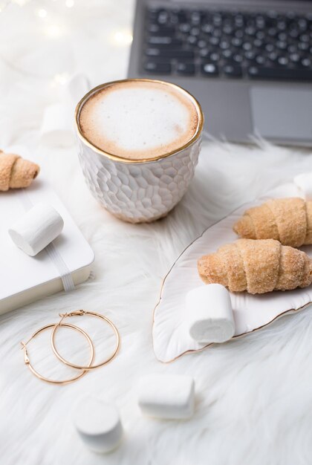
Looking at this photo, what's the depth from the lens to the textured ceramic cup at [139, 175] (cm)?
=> 53.3 centimeters.
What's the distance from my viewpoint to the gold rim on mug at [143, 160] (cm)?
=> 52.4 centimeters.
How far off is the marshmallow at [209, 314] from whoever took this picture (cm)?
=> 49.7 centimeters.
